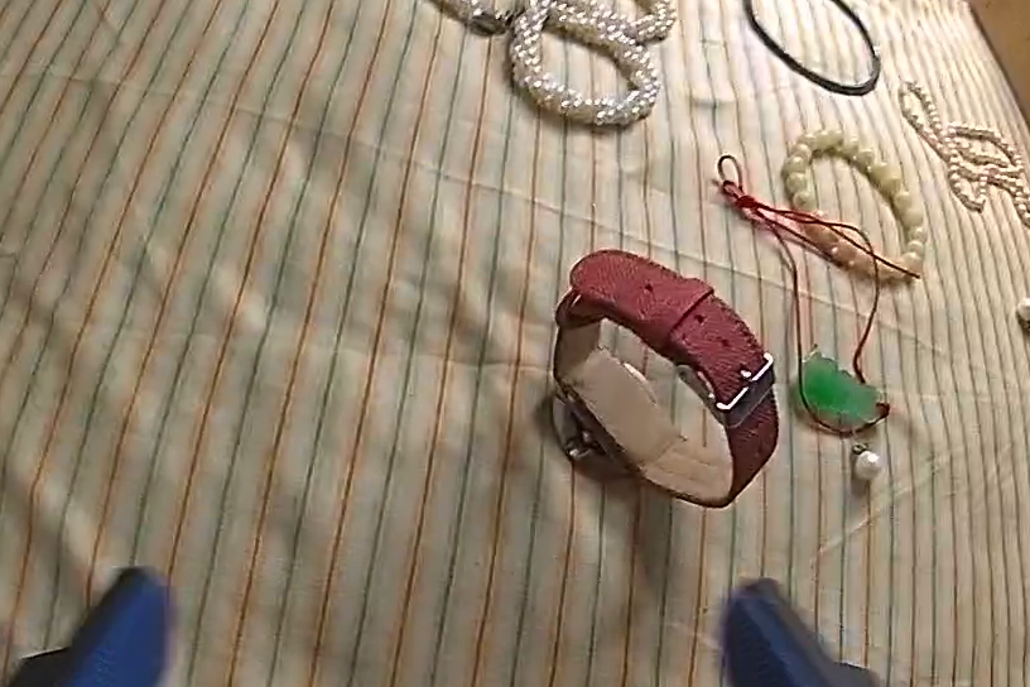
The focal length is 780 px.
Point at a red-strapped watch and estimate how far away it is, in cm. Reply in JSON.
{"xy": [677, 313], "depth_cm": 15.6}
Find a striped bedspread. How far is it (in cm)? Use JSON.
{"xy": [73, 216], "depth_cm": 19.7}
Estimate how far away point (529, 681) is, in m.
0.175
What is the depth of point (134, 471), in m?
0.176
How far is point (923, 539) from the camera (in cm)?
20.3
